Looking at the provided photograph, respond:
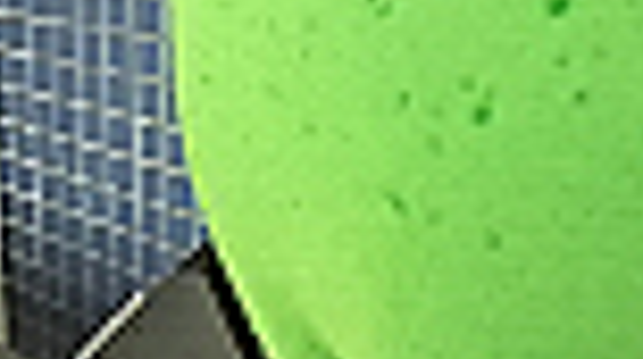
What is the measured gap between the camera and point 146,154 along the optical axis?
0.95 metres

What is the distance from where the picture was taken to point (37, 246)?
1.14m

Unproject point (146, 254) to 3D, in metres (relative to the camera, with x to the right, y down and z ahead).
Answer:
(-0.233, 0.099, 0.991)

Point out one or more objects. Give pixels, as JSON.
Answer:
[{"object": "sponge", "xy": [521, 96]}]

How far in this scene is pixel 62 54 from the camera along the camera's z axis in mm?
1005

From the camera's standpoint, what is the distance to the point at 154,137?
93.1 centimetres

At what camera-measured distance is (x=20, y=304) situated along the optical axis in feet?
3.94

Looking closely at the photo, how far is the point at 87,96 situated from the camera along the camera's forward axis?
99.1 cm

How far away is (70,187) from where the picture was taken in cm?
105.9

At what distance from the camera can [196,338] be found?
1.684 ft
